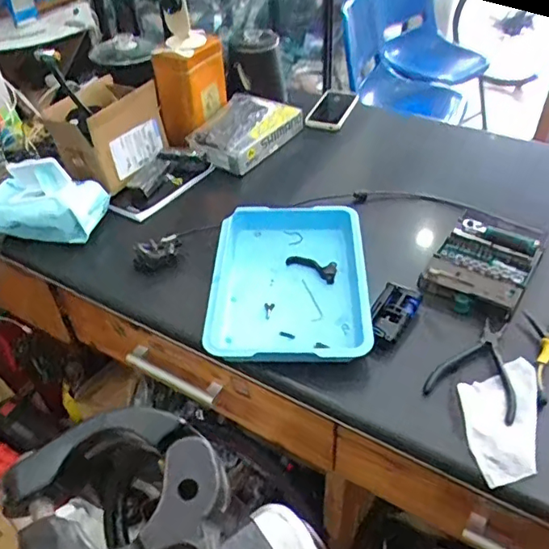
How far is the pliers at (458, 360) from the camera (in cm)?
72.1
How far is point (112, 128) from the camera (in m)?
0.963
